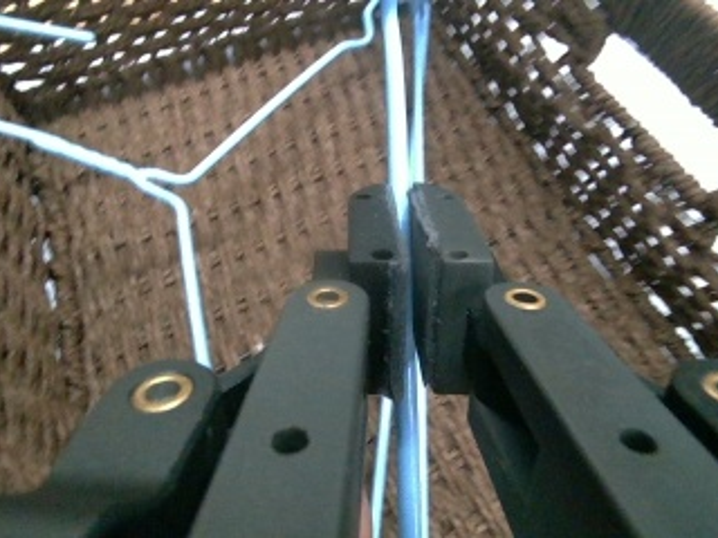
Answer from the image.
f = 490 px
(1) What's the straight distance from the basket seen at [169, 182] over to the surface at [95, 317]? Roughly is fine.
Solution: 0.08m.
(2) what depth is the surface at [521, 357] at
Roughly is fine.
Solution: 0.07m.
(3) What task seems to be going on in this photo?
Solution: The gripper seems to be picking up or putting down light-blue wire hangers in a brown wicker basket.
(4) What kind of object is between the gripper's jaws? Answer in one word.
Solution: Hanger
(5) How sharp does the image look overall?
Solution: Somewhat soft and blurry
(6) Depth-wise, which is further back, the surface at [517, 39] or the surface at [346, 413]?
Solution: The surface at [517, 39].
